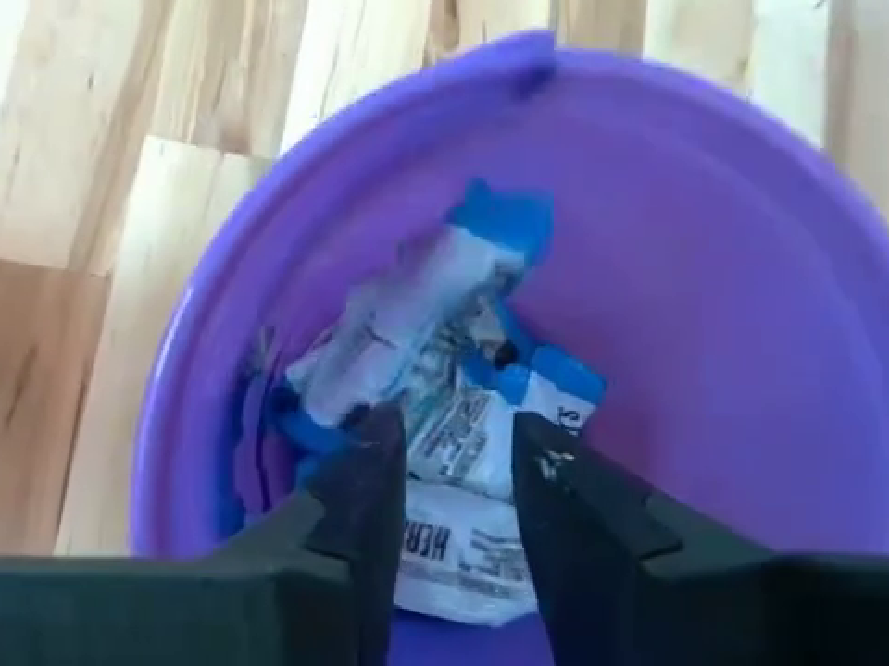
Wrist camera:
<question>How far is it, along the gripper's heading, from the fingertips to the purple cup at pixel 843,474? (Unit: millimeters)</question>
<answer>26 millimeters.</answer>
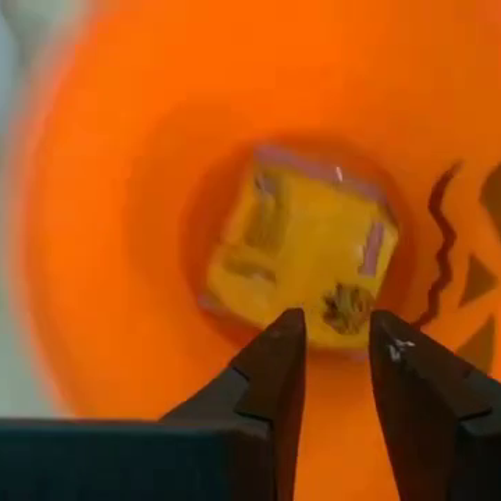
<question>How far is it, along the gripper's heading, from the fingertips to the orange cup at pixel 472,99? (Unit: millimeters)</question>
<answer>53 millimeters.</answer>
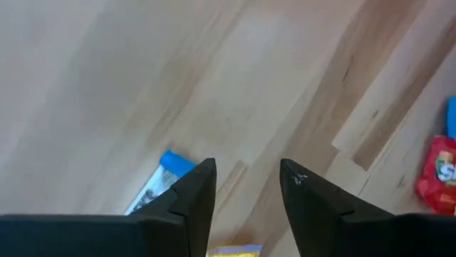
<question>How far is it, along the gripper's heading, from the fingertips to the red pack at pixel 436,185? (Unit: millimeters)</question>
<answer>71 millimeters.</answer>
